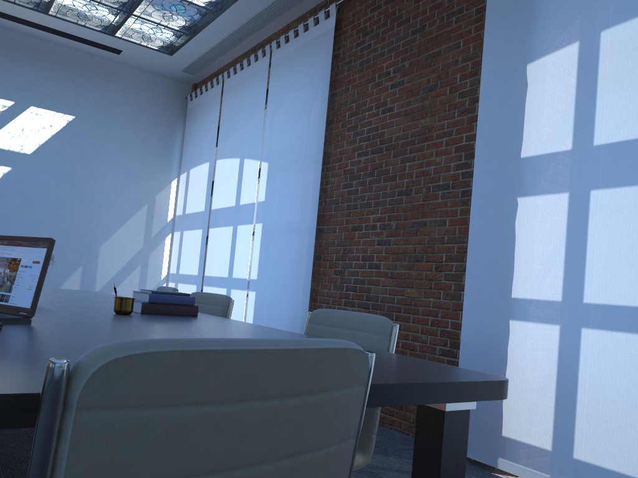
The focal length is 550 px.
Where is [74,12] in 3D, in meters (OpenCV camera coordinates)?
(-2.89, -2.94, 6.53)

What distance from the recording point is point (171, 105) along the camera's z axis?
27.4ft

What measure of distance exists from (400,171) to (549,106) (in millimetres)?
1364

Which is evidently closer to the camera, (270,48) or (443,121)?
(443,121)

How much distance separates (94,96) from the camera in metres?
7.71

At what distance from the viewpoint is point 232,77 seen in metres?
7.15

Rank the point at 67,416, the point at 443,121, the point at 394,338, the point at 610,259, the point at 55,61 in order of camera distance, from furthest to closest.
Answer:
the point at 55,61, the point at 443,121, the point at 610,259, the point at 394,338, the point at 67,416

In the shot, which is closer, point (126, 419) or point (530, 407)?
point (126, 419)

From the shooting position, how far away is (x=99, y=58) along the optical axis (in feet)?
25.4

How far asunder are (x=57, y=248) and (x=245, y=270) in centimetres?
296

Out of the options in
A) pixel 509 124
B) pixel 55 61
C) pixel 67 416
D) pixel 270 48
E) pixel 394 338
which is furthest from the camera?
pixel 55 61

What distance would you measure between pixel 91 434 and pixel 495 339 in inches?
124

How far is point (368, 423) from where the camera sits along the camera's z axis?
212 centimetres

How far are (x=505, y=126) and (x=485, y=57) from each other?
555mm

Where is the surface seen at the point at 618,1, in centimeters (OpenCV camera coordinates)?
(164, -142, 302)

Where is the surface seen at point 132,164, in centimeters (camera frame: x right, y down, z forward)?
(-271, -140, 802)

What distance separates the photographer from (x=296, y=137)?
567 centimetres

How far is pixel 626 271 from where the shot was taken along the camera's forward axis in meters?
2.83

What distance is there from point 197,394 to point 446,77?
12.9 feet

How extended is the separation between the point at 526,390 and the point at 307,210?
2796 millimetres

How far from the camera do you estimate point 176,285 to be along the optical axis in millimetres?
7959

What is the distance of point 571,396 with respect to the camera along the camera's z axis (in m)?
3.00
